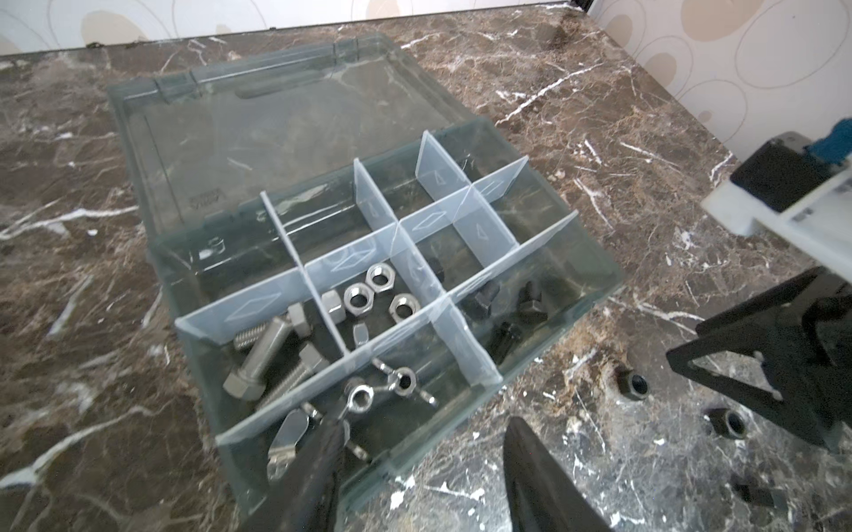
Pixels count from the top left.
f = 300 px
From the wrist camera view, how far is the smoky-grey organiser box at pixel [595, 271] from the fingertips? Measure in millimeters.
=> 236
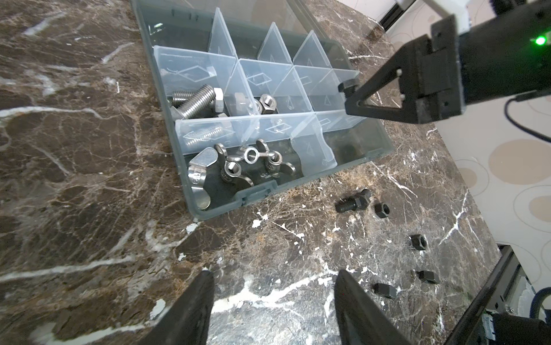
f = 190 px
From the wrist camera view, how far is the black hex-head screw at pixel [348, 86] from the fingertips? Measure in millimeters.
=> 214
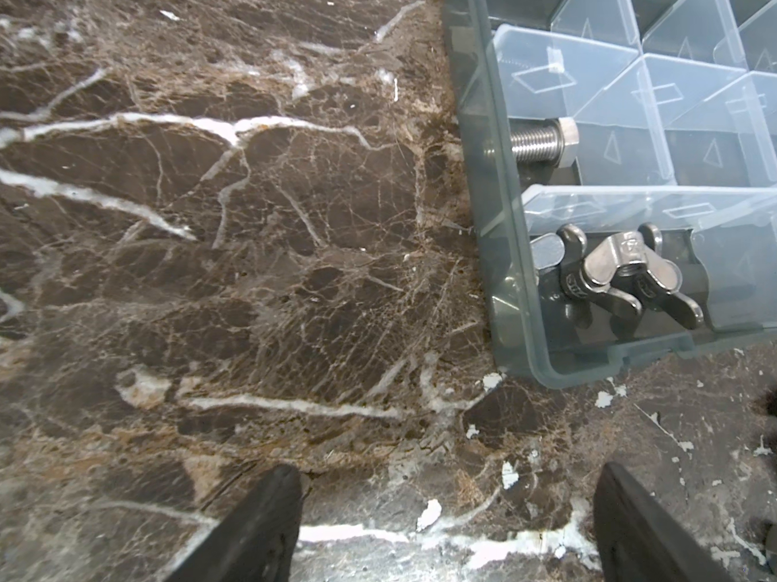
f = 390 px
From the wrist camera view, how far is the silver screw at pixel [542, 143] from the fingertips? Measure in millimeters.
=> 157
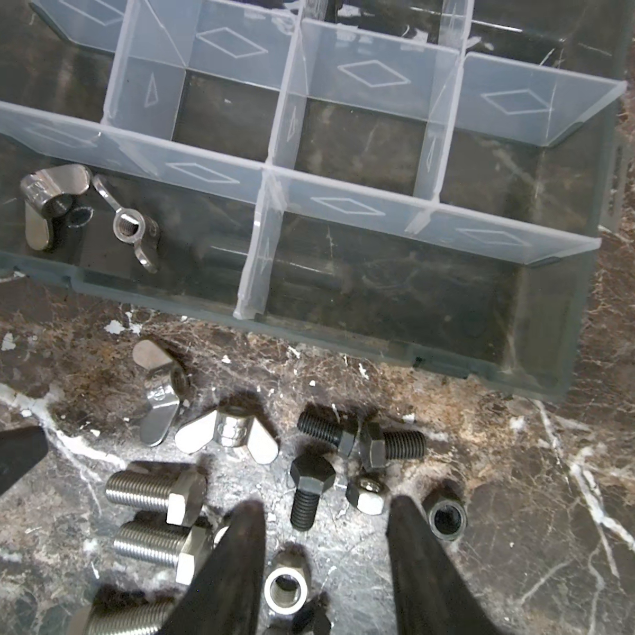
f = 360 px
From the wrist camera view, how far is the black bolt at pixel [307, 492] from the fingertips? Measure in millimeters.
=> 101
